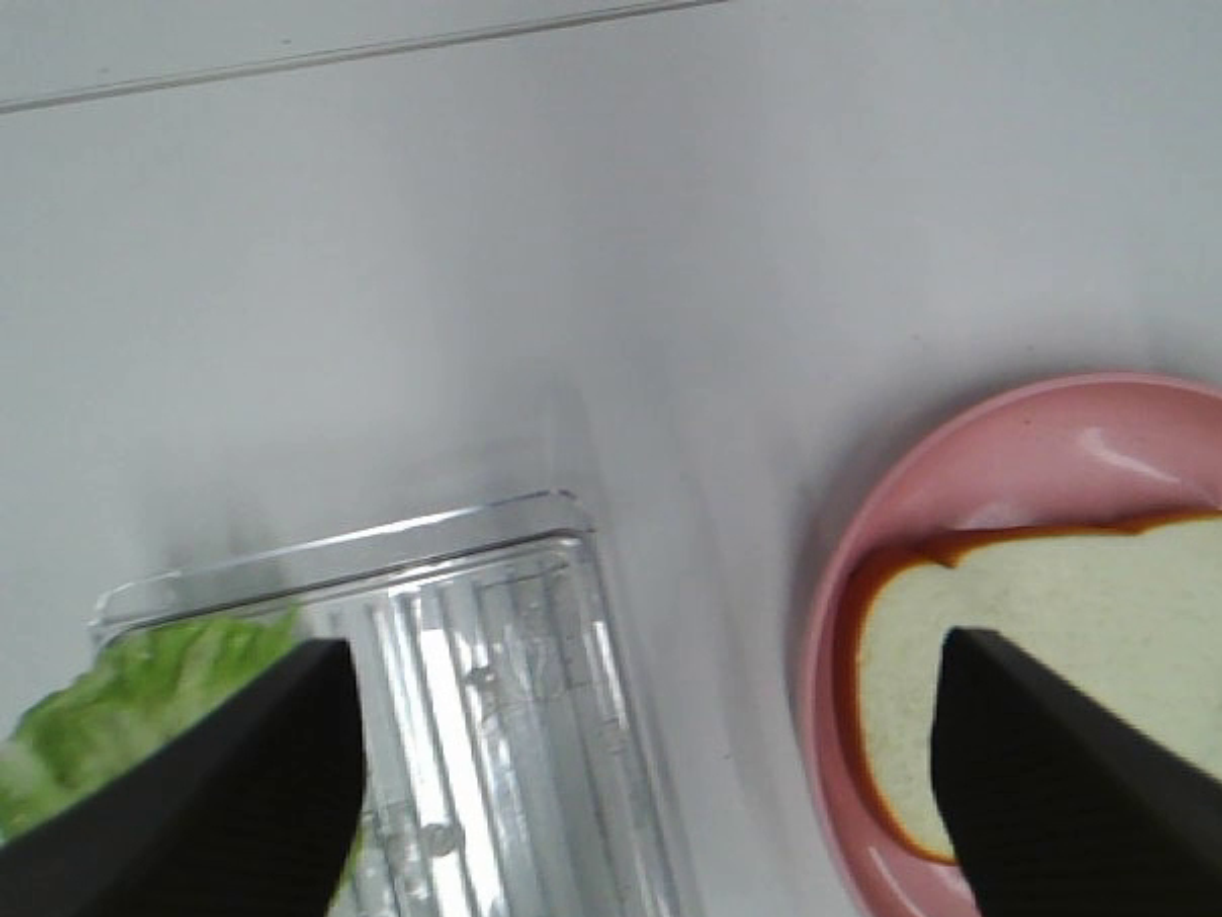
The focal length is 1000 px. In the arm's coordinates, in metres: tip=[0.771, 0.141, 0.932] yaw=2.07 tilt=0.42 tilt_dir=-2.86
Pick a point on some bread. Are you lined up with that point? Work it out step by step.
Bread: at (1136, 608)
Where the gripper would land: (568, 567)
Error right in the image ≈ 0.173 m
Error up in the image ≈ -0.009 m
Image right, in the arm's axes = (cos(yaw), sin(yaw)) = (cos(2.07), sin(2.07)) = (-0.479, 0.878)
Image up, in the arm's axes = (-sin(yaw), cos(yaw)) = (-0.878, -0.479)
Move = error right × image right + error up × image up = 0.173 × (-0.479, 0.878) + (-0.009) × (-0.878, -0.479) = (-0.075, 0.156) m
Goal = tip + move = (0.771, 0.141) + (-0.075, 0.156) = (0.696, 0.297) m
Length of the move = √((-0.075)² + 0.156²) = 0.173 m
Lined up (within 0.02 m)? 0.173 ≥ 0.02, so no
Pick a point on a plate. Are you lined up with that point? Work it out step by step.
Plate: at (1081, 446)
Where the gripper would land: (568, 567)
Error right in the image ≈ 0.169 m
Error up in the image ≈ 0.042 m
Image right, in the arm's axes = (cos(yaw), sin(yaw)) = (cos(2.07), sin(2.07)) = (-0.479, 0.878)
Image up, in the arm's axes = (-sin(yaw), cos(yaw)) = (-0.878, -0.479)
Move = error right × image right + error up × image up = 0.169 × (-0.479, 0.878) + 0.042 × (-0.878, -0.479) = (-0.118, 0.128) m
Goal = tip + move = (0.771, 0.141) + (-0.118, 0.128) = (0.653, 0.269) m
Length of the move = √((-0.118)² + 0.128²) = 0.174 m
Lined up (within 0.02 m)? 0.174 ≥ 0.02, so no
